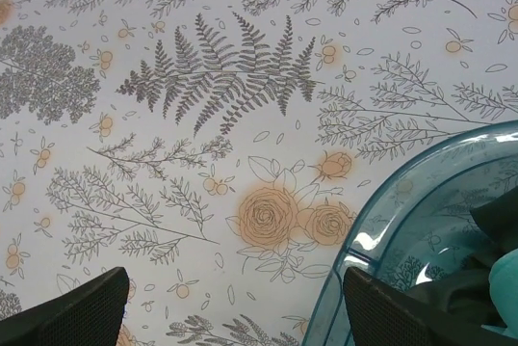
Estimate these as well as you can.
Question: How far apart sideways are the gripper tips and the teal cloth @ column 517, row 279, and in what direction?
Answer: It's 10.6cm right.

